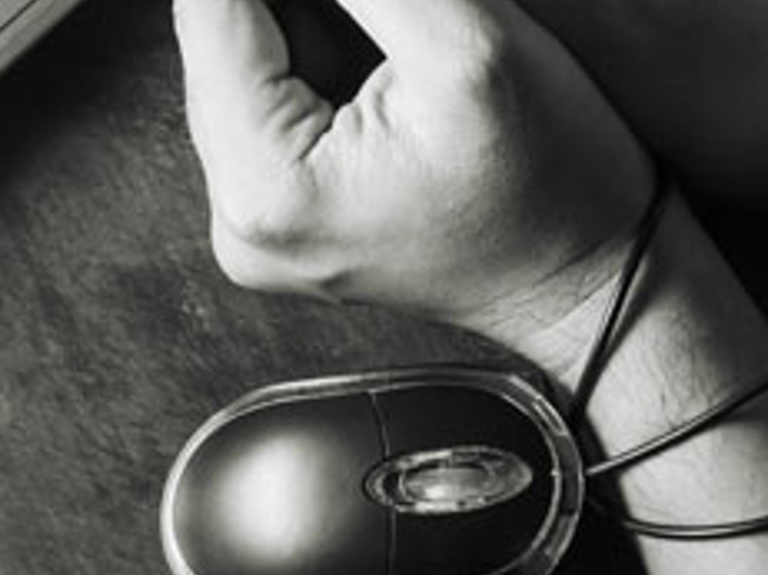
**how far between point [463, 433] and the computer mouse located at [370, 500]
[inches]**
1.0 inches

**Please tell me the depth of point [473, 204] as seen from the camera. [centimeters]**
58.7 centimeters

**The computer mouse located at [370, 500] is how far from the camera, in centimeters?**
59.5 centimeters

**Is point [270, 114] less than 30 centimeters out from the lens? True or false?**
False

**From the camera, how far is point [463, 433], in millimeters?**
601 millimeters

